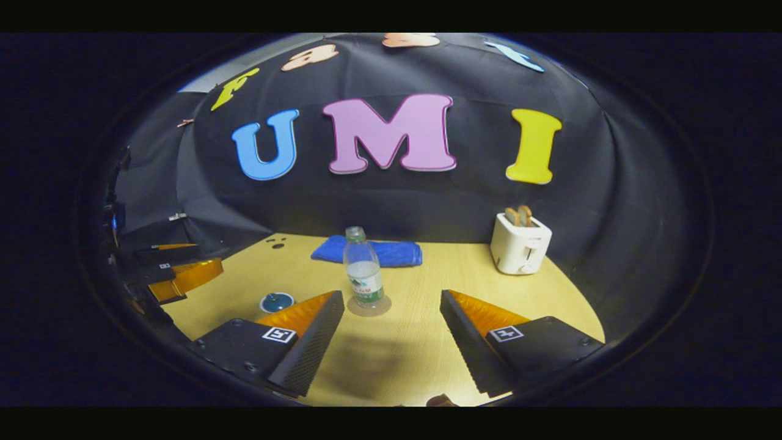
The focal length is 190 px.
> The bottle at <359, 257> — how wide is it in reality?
I'd say 5.9 cm.
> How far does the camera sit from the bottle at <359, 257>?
Around 32.6 cm.
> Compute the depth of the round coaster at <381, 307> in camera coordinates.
39.4 cm, roughly.
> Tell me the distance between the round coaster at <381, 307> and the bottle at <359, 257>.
Best guess: 16.3 cm.
